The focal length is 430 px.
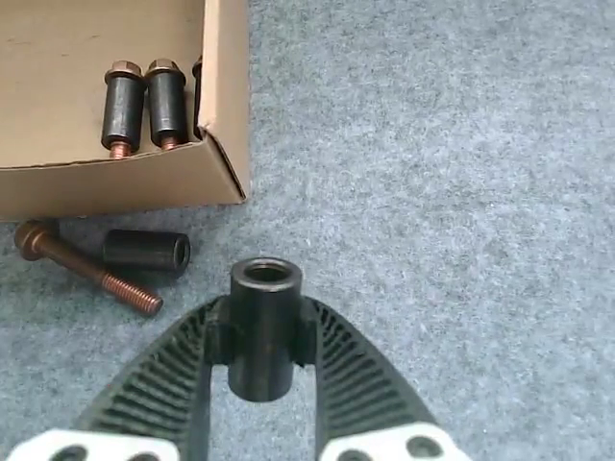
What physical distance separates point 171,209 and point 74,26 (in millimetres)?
141

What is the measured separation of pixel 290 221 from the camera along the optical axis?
21.1 cm

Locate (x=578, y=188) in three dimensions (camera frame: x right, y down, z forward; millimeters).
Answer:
(123, -20, 204)

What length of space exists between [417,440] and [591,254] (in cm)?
15.8

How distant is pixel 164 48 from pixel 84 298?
145 mm

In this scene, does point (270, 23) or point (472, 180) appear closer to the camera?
point (472, 180)

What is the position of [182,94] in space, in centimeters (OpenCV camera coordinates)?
(-6.8, -6.9, 22.2)

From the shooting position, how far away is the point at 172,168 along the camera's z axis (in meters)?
0.17

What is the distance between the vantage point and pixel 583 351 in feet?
0.60

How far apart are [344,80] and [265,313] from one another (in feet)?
0.55

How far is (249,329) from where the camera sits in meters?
0.11

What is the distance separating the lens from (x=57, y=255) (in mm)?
201

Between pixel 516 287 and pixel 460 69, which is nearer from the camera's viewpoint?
pixel 516 287

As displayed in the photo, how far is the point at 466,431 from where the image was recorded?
0.575 feet

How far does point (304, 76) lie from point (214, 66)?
8.8cm

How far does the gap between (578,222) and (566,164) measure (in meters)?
0.03

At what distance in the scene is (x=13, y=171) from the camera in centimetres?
15.8

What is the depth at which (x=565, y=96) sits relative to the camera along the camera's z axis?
0.723ft

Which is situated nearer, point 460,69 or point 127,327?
point 127,327

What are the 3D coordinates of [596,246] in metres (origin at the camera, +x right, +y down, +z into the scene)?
(0.125, 0.007, 0.194)

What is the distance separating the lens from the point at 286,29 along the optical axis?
0.25 m
